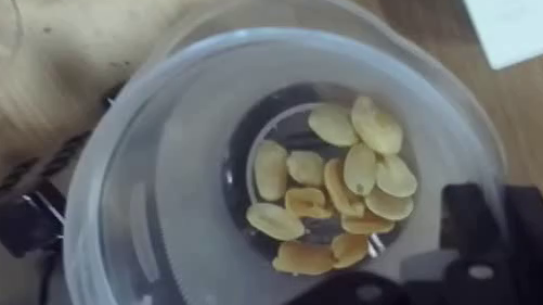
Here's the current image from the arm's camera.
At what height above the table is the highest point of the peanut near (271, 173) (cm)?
19.4 cm
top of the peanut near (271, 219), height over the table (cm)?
20.1 cm
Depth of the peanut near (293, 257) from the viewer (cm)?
23.8 cm
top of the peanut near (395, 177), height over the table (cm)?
19.7 cm
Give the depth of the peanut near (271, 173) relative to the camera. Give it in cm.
23.7 cm
